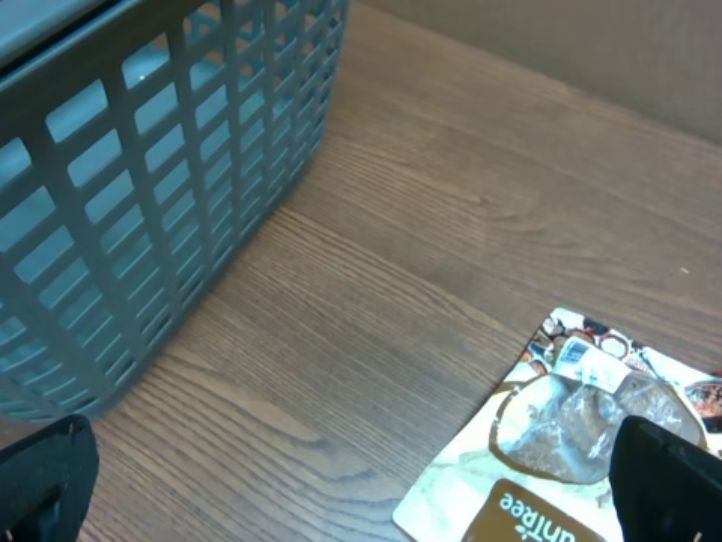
TCP lateral offset to the basket near (78, 175) - left 4.1 inches
the brown label near (516, 517) ahead of fingertips along the tool axis - 5.1 inches
TCP correction for the brown label near (516, 517) - right 4.1 inches, down 7.5 inches
